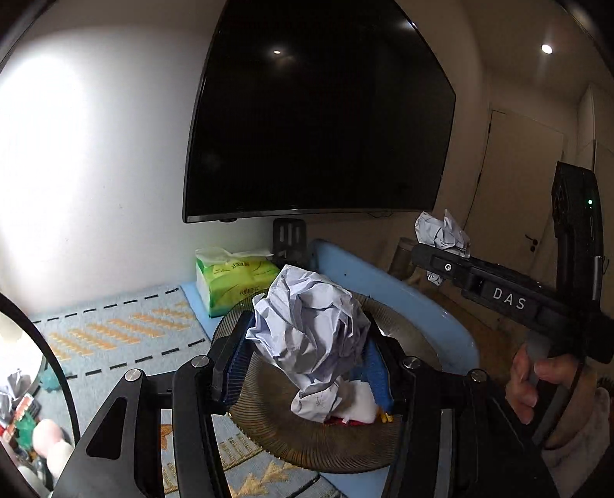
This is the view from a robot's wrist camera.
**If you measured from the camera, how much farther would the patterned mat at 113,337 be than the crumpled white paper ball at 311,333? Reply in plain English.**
Close to 14.2 centimetres.

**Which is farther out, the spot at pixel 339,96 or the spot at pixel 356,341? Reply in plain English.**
The spot at pixel 339,96 sits farther back.

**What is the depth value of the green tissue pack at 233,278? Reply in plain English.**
It's roughly 34.9 centimetres from the lens.

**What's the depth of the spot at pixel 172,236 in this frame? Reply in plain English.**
Approximately 34.1 centimetres.

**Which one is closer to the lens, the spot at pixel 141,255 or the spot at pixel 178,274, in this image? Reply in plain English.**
The spot at pixel 141,255 is nearer.

